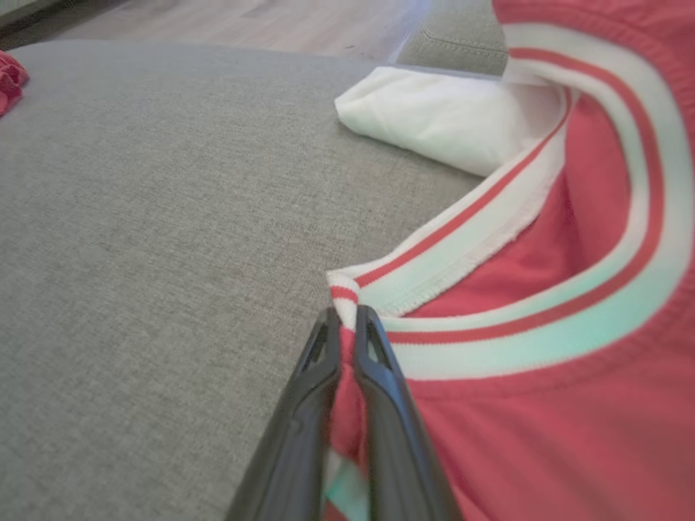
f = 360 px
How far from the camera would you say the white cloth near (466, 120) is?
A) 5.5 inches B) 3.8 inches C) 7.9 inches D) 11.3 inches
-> A
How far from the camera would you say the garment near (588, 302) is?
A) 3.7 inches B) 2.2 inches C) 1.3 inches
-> A
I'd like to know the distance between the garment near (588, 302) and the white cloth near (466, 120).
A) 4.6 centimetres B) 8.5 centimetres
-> B
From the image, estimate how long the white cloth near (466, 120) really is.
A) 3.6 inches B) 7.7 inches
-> A
